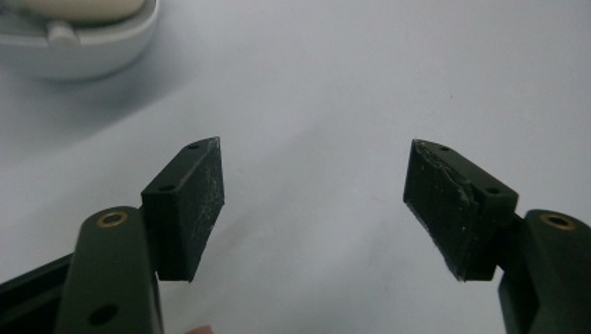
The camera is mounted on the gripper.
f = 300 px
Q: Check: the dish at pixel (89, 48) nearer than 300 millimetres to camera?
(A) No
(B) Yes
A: (B) Yes
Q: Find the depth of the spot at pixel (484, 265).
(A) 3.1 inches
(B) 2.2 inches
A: (A) 3.1 inches
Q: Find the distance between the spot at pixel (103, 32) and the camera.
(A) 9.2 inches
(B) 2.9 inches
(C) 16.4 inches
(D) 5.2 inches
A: (D) 5.2 inches
